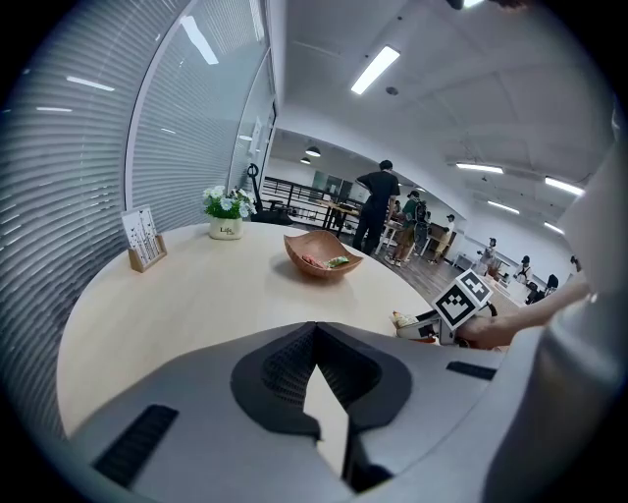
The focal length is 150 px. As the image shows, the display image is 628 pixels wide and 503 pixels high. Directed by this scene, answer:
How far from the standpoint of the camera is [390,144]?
118.75 inches

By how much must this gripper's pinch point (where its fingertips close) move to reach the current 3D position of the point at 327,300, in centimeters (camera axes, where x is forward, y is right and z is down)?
(24.4, 2.5, 6.8)

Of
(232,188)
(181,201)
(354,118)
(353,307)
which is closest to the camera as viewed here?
(353,307)

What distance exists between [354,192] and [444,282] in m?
3.398

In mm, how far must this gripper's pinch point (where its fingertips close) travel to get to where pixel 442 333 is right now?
256

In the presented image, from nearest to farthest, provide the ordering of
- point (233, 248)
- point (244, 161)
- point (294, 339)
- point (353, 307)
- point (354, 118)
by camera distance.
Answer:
point (294, 339)
point (353, 307)
point (233, 248)
point (244, 161)
point (354, 118)

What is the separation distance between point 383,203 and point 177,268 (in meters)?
2.371

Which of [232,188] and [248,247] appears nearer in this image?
[248,247]

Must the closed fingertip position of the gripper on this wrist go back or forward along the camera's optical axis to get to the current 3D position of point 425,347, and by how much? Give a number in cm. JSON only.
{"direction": "back", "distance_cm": 5.0}

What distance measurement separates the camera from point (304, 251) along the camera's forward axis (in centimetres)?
50.5

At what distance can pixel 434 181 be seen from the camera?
3491 mm

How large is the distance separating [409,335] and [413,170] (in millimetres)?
4679

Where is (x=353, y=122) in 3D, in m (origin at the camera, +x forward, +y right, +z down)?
(2.737, 0.923, -2.994)

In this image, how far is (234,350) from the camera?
64 mm

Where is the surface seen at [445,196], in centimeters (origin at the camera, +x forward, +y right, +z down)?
(372.4, 430.7, -176.7)

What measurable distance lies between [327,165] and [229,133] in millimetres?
3361

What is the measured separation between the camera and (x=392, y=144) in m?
3.014

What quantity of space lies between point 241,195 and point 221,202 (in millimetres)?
86

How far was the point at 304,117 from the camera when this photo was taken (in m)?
2.630

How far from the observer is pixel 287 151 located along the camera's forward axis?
139.70 inches

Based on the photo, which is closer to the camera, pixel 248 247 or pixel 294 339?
pixel 294 339

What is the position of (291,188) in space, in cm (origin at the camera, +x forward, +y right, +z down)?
(348.0, -54.7, -156.0)

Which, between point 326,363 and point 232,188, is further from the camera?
point 232,188

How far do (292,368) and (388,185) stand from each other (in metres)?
2.421

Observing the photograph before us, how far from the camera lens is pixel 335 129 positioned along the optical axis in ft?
9.219

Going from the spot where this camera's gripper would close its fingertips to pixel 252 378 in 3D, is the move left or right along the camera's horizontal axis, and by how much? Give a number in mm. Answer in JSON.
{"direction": "left", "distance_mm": 33}

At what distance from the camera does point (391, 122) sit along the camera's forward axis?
8.884 ft
